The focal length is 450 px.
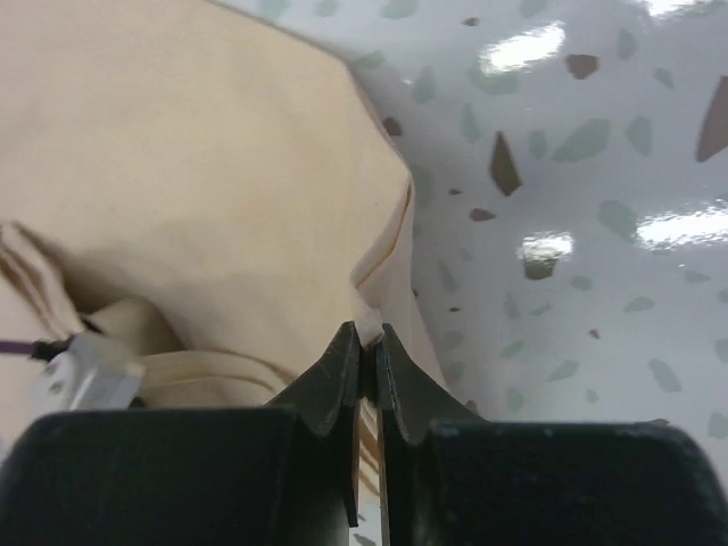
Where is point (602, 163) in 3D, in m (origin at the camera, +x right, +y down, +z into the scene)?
(0.088, -0.045, 0.170)

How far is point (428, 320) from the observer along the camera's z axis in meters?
0.23

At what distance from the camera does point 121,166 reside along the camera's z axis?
275mm

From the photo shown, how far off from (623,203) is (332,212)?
5.28 inches

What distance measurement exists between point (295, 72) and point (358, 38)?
3.6cm

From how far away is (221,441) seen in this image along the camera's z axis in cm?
3.2

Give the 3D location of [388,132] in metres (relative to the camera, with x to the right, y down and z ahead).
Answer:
(0.007, -0.066, 0.199)

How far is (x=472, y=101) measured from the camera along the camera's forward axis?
17.9 centimetres

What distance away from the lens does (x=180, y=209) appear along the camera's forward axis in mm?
271

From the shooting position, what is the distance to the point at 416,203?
8.17 inches

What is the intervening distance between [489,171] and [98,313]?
282 mm

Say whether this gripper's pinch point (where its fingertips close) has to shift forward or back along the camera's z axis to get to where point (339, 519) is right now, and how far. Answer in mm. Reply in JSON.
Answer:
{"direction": "back", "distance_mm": 83}

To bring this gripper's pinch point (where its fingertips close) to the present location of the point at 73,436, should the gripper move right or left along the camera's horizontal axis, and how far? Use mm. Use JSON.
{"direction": "left", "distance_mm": 21}

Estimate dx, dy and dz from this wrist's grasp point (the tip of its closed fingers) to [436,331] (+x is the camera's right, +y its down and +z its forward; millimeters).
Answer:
(34, 9, 85)

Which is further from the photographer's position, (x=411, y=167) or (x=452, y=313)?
(x=452, y=313)

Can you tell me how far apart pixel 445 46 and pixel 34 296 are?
0.32 metres

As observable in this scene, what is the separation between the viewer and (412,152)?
0.20 m

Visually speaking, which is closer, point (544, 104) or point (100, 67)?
point (544, 104)

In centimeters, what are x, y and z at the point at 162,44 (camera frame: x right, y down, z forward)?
(-10.8, -12.0, 22.6)

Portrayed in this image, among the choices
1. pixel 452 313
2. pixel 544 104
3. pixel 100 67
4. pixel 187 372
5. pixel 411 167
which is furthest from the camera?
pixel 187 372

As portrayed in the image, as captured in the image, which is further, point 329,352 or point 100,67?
point 100,67

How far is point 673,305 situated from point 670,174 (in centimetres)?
5.5

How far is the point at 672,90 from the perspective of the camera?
15.2 cm

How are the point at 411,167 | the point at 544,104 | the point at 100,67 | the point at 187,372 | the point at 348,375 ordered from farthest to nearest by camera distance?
1. the point at 187,372
2. the point at 100,67
3. the point at 411,167
4. the point at 544,104
5. the point at 348,375

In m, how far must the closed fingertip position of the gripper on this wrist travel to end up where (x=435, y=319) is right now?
0.09

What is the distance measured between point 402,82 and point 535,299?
112 millimetres

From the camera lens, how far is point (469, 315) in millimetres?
222
